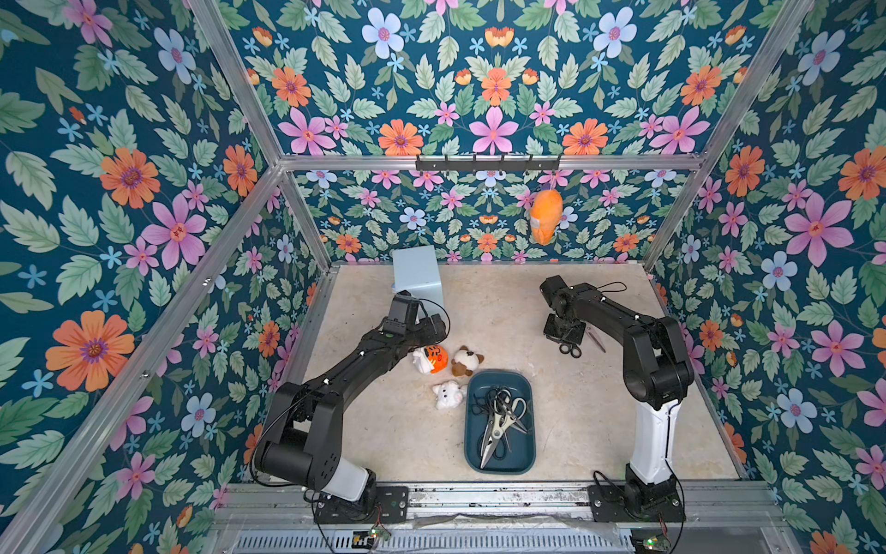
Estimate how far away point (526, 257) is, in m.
1.25
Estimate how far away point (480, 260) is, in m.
1.26
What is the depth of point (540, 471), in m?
0.80
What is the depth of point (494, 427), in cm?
84.0
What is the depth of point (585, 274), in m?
1.22
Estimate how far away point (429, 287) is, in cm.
96.1
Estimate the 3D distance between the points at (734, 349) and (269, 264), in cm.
128.2
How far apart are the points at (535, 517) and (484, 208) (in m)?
0.85
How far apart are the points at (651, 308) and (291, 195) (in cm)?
119.0
